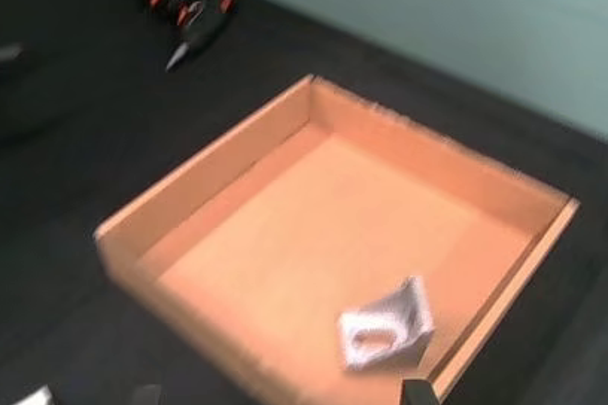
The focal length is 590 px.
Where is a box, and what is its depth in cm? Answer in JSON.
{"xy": [330, 197], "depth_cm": 40.7}
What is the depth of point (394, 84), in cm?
49.7
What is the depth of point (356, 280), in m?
0.36
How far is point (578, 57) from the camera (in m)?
0.69
